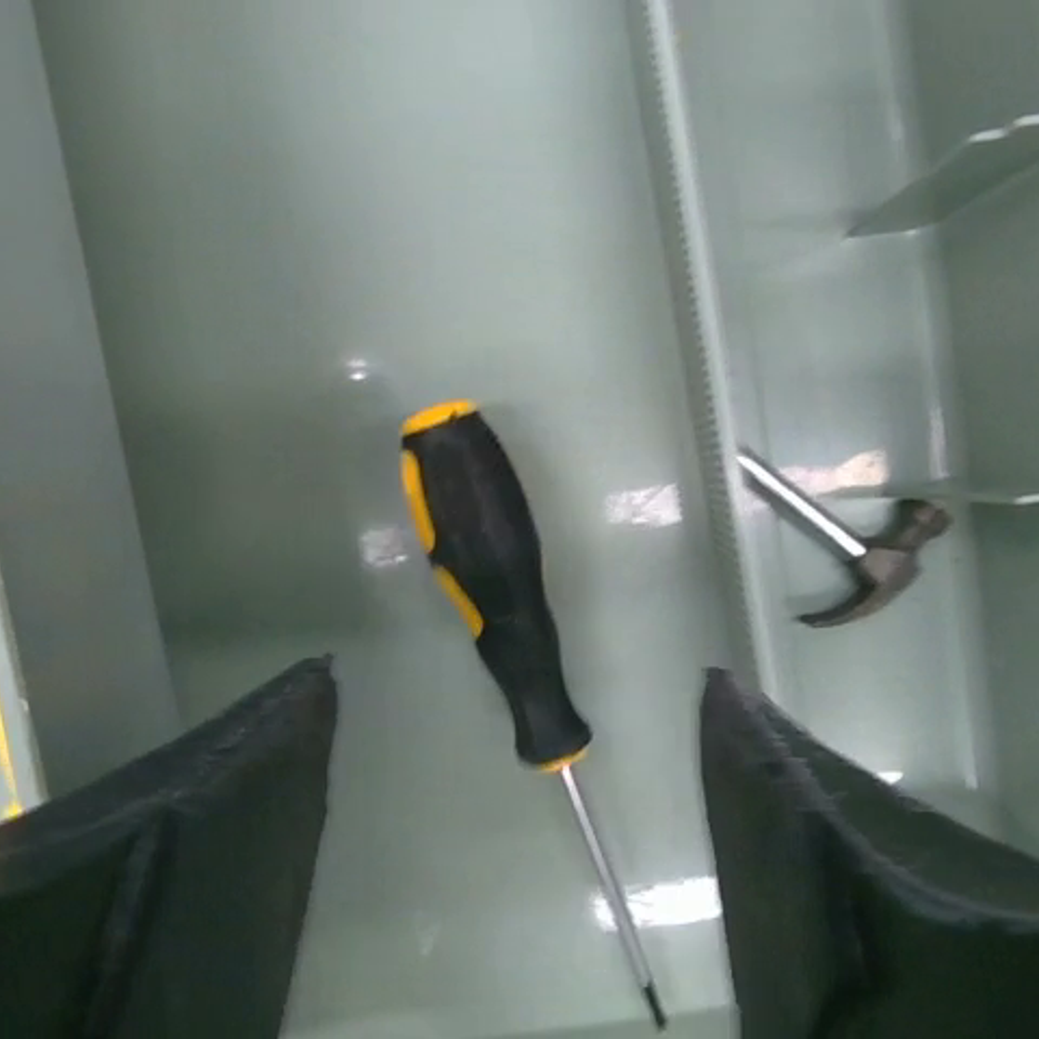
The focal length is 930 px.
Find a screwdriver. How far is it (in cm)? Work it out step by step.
Pixel: (468, 503)
Opposite edges: (429, 407), (652, 978)
Apparent size = sqrt((652 - 429)^2 + (978 - 407)^2) = 613 px
Actual size ≈ 15.2 cm
Distance from the camera = focal length * actual size / apparent size = 930 * 15.2 / 613 = 23.1 cm
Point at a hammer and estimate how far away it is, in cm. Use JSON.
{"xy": [875, 557], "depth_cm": 34.5}
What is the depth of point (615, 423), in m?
0.22
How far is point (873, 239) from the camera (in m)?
0.35
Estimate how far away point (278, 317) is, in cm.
22.3
